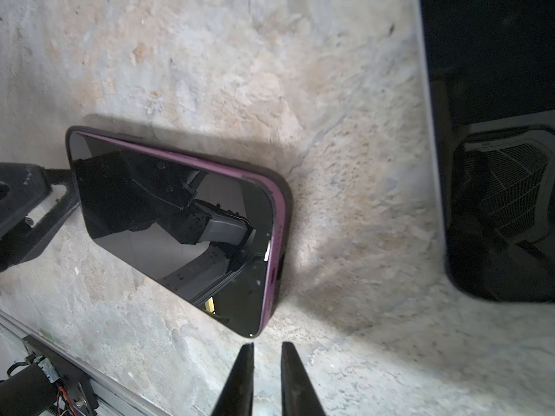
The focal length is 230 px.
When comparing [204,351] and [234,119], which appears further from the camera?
[204,351]

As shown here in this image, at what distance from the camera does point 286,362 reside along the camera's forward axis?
0.254 feet

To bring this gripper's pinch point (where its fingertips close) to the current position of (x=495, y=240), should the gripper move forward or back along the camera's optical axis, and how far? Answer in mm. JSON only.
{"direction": "back", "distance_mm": 24}

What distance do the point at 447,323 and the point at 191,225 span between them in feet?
0.35

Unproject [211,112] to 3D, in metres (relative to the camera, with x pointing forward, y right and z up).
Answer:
(0.103, -0.030, 0.039)

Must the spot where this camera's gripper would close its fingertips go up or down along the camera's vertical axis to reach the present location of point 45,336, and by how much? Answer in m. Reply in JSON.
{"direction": "down", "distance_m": 0.124}

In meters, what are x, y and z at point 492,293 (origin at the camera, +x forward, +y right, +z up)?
(0.069, 0.061, -0.023)

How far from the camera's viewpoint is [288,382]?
2.70 inches

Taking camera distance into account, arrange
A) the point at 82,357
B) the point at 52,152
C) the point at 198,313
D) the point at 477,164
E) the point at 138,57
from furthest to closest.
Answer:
the point at 82,357 → the point at 52,152 → the point at 198,313 → the point at 138,57 → the point at 477,164

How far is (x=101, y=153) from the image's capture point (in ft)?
0.40

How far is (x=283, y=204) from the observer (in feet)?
0.29

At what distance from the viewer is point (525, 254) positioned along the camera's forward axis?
0.06 meters

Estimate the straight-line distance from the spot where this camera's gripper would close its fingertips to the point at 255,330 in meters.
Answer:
0.02

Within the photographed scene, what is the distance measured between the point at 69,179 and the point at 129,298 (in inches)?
3.66

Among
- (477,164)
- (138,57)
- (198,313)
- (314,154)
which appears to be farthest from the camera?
(198,313)

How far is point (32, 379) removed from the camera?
27.7 cm

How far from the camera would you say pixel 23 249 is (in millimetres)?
149

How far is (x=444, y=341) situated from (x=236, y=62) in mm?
123

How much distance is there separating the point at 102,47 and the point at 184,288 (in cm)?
12.6

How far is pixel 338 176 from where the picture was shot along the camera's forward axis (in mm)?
87

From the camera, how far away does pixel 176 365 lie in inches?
6.72

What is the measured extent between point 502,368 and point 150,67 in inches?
7.05

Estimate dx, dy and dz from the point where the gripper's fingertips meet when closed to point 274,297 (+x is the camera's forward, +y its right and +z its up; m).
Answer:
(0.015, 0.005, 0.018)

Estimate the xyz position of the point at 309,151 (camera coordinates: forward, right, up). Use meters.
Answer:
(0.089, 0.012, 0.019)

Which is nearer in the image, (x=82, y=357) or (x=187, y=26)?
(x=187, y=26)

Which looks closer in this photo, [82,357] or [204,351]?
[204,351]

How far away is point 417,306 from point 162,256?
12.1cm
